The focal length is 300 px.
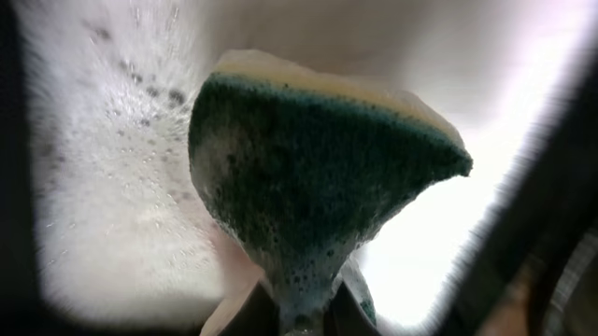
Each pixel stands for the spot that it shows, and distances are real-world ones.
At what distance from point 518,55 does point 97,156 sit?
5.82 inches

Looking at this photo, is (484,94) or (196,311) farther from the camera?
(196,311)

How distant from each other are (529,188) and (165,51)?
0.152 meters

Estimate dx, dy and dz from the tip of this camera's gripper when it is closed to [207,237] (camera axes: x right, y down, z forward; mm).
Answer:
(-36, -6, 25)

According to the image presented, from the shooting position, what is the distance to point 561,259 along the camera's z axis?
6.22 inches

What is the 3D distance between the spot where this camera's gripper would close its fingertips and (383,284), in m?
0.069

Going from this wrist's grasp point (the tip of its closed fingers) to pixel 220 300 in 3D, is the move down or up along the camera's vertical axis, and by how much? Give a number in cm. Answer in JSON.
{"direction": "down", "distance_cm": 2.5}

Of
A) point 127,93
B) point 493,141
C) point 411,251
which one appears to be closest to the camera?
point 127,93

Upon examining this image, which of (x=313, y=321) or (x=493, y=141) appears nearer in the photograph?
(x=313, y=321)

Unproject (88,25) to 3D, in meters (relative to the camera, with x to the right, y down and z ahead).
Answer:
(-0.060, -0.040, 0.085)

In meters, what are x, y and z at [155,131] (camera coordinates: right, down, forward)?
(-0.048, -0.012, 0.099)

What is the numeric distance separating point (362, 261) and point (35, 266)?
13.0 cm

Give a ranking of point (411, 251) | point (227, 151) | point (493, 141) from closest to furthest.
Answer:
1. point (227, 151)
2. point (493, 141)
3. point (411, 251)

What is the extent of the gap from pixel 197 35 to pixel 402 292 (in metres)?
0.143

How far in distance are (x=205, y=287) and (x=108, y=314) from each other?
43mm

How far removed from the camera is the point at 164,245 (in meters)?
0.119

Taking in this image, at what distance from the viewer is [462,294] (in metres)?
0.154

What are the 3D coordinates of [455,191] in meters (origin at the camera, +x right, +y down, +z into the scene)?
(0.065, 0.010, 0.127)

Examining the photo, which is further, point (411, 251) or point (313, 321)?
point (411, 251)

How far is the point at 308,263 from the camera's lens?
68mm

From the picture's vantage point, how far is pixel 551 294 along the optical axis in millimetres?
172

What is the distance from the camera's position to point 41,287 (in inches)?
4.56

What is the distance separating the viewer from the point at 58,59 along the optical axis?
0.285 feet

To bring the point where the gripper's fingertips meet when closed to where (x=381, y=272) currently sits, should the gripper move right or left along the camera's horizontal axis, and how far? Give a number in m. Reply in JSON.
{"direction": "right", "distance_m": 0.039}

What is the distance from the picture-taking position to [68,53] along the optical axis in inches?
3.41

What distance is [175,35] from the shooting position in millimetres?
89

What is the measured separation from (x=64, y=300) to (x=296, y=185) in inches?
4.77
